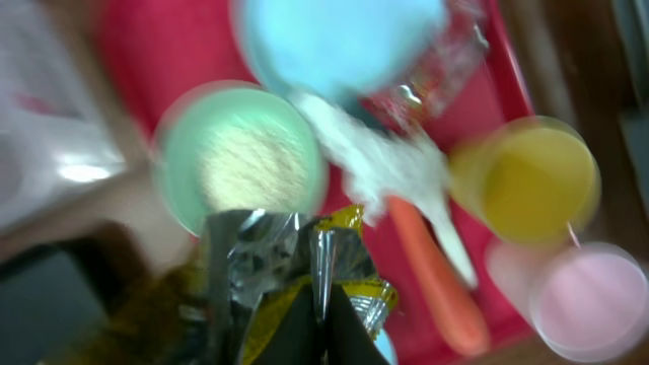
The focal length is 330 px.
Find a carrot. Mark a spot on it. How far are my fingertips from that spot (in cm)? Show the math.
Where the fingertips would meet: pixel (321, 300), depth ≈ 9.5 cm
Carrot: pixel (456, 313), depth ≈ 26.8 cm
Forward = object depth - fingertip depth = 26.8 - 9.5 = 17.3 cm
Right of the fingertips ≈ 10.9 cm
Down from the fingertips ≈ 7.3 cm
Straight-line distance = sqrt(forward^2 + right^2 + down^2) = sqrt(17.3^2 + 10.9^2 + 7.3^2) = 21.7 cm
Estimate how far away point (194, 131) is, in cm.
24.9
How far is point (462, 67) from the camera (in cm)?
23.4
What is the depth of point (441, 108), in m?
0.279
